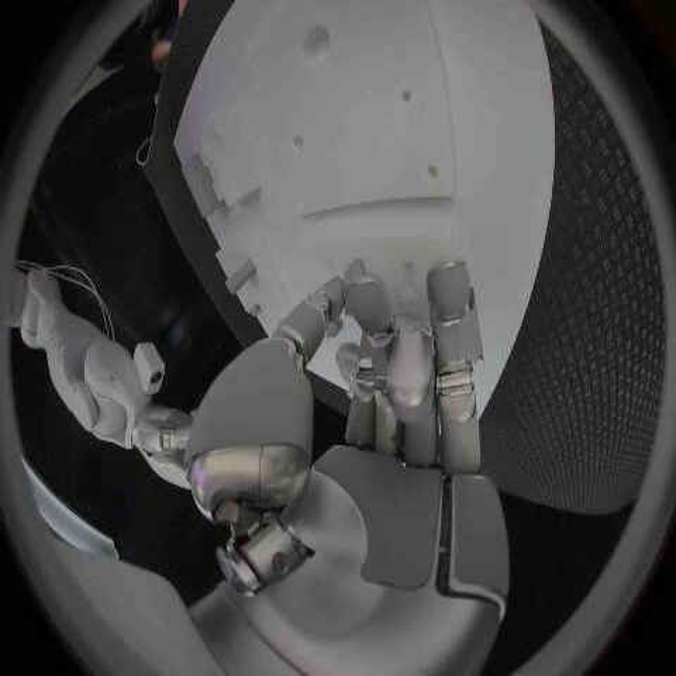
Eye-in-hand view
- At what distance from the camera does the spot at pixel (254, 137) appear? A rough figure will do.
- It's 0.11 m away.
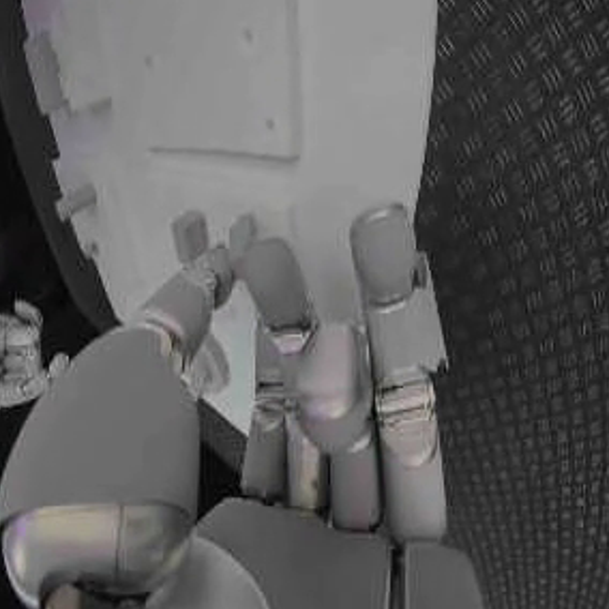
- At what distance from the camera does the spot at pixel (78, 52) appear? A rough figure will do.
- It's 0.14 m away.
